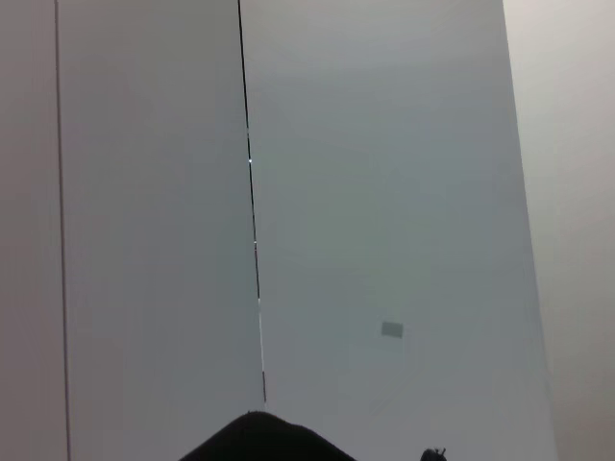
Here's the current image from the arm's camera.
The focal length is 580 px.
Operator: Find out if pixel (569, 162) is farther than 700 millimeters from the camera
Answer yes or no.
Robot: Yes
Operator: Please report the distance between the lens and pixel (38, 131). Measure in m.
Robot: 0.526 meters
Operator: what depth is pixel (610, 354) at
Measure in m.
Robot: 1.746 meters
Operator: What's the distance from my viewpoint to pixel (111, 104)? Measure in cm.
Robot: 63.4 centimeters
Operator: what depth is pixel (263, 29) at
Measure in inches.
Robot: 38.3 inches
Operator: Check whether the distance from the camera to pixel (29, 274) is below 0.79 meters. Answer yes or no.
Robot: Yes
